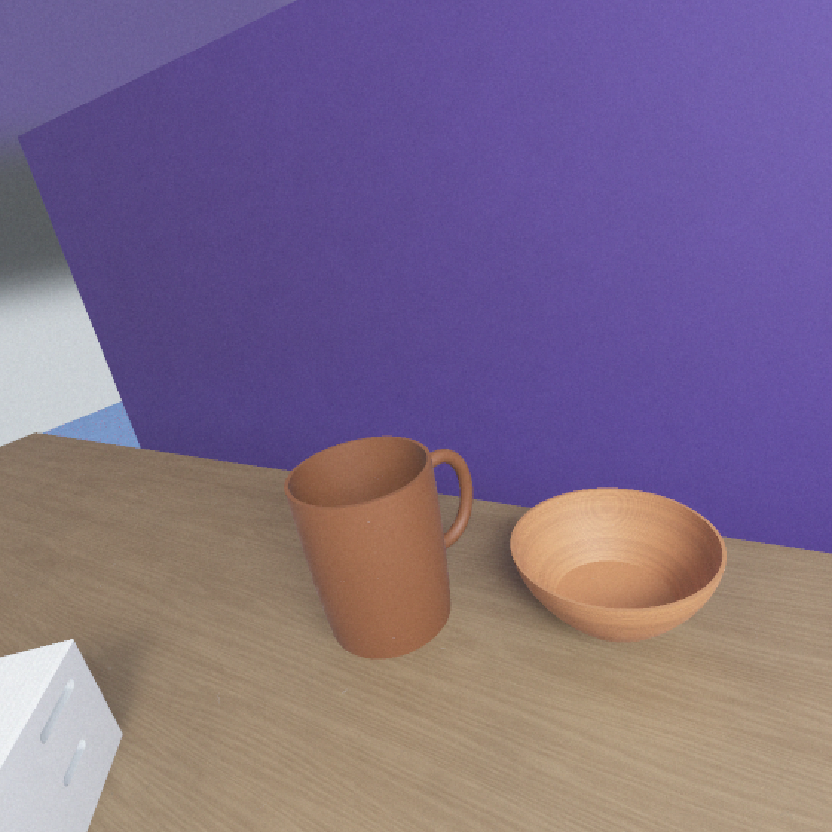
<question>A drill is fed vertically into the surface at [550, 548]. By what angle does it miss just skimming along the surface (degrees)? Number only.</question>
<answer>33</answer>
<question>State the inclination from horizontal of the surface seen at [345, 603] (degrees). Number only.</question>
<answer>87</answer>
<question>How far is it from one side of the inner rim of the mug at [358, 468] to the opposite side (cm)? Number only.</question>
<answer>8.5</answer>
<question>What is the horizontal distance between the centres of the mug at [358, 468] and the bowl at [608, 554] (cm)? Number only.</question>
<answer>14.6</answer>
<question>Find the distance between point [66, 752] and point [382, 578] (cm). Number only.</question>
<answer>17.0</answer>
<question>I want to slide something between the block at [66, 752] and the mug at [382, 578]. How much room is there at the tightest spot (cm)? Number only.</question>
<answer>12.5</answer>
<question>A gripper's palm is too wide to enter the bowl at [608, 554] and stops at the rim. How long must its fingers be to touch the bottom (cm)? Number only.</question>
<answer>4.3</answer>
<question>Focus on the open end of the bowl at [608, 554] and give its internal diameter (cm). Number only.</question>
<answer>11.7</answer>
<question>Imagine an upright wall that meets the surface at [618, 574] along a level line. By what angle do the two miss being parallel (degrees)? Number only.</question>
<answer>90</answer>
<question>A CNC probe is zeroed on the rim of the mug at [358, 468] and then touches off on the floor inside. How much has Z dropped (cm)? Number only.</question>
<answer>10.4</answer>
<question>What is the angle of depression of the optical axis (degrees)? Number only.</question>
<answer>21</answer>
